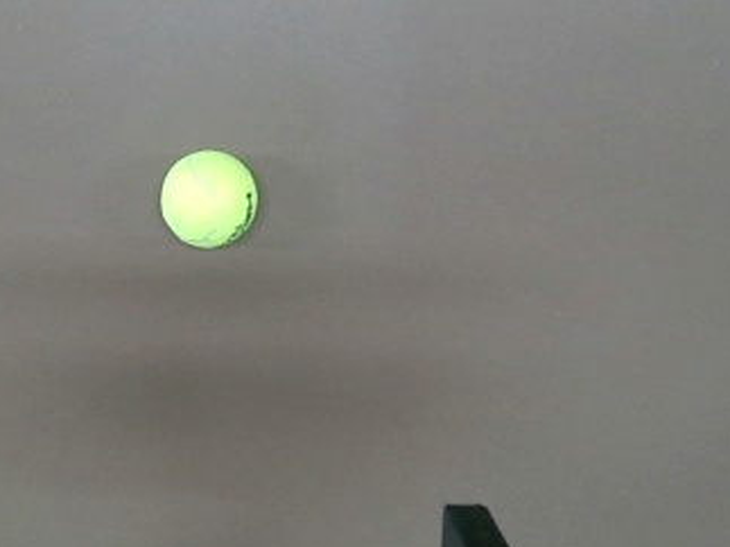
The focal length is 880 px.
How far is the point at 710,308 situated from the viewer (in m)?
0.68

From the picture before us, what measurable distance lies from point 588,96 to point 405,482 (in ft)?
1.02

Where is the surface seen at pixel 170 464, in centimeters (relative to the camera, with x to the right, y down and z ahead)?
(-14.7, 14.3, 66.0)

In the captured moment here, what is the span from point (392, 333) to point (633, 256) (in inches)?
7.16

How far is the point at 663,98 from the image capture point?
25.11 inches

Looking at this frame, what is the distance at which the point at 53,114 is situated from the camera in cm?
58.9

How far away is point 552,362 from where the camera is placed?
67.5 cm

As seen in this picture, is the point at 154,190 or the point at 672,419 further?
the point at 672,419

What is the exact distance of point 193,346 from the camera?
643 mm

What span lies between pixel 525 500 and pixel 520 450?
39 mm

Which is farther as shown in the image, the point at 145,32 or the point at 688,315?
the point at 688,315

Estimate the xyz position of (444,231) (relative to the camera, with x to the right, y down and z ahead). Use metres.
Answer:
(0.055, -0.031, 0.644)

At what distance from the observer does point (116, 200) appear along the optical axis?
24.01 inches

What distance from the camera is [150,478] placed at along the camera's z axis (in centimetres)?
66.0

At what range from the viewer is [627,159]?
2.118ft

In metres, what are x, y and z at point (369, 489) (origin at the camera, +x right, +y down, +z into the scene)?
(0.001, 0.160, 0.680)

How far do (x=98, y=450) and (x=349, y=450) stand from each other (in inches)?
7.39

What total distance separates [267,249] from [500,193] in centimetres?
17.1

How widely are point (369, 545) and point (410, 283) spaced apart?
0.669 feet

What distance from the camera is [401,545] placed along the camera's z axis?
0.69 metres

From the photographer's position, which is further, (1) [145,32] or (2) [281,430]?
(2) [281,430]
